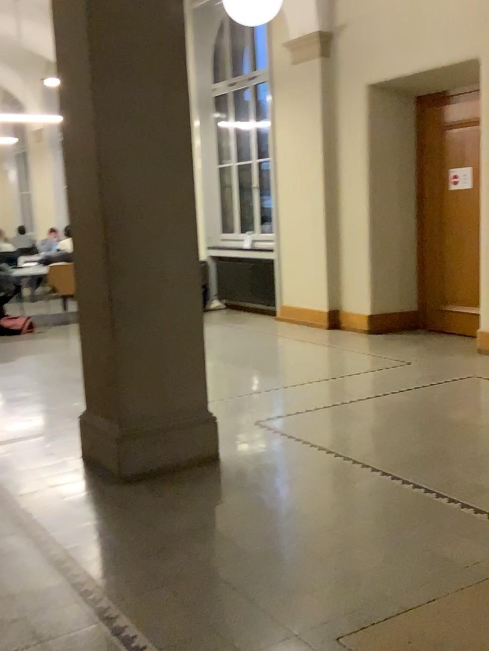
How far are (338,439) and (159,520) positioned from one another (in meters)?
1.47

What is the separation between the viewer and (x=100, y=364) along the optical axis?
4.18 metres

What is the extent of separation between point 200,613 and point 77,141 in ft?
8.40

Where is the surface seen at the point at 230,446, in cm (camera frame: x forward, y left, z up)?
(478, 8, -73)

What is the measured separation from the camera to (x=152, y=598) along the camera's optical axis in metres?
2.93

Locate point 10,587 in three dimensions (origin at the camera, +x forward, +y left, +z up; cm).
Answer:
(311, 90, -102)

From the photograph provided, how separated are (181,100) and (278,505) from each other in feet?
7.08

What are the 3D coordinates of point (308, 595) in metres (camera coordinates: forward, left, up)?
(2.89, -0.23, -0.99)

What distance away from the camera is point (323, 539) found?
3355 millimetres

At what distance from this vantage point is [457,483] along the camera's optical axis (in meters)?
3.90

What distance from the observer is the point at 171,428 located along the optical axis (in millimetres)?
4363

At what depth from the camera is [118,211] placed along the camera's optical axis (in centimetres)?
412

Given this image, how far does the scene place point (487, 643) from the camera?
249 cm

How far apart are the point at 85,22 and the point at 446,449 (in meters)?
3.00

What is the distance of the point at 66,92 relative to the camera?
4315 mm

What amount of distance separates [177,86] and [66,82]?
624 mm

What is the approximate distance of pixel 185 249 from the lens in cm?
434
